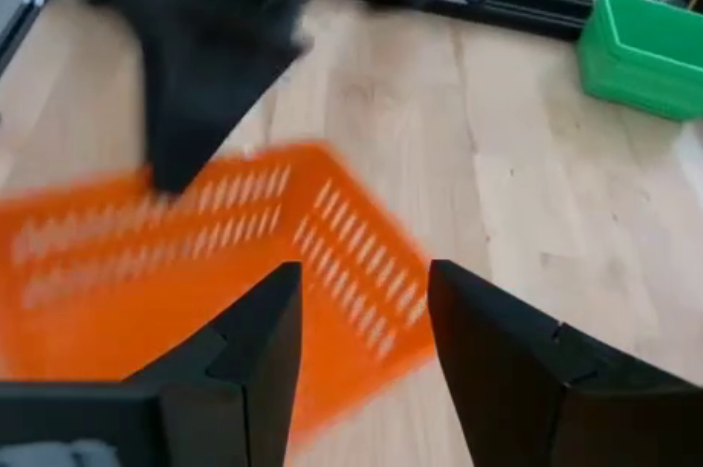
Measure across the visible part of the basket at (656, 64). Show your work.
True span: about 12.1 cm
Opposite edges: (654, 112), (684, 9)
Span in the image = sqrt((684 - 654)^2 + (112 - 9)^2) = 107 px
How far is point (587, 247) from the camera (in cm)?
41.9
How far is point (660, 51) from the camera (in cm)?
56.1
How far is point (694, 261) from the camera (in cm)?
43.2
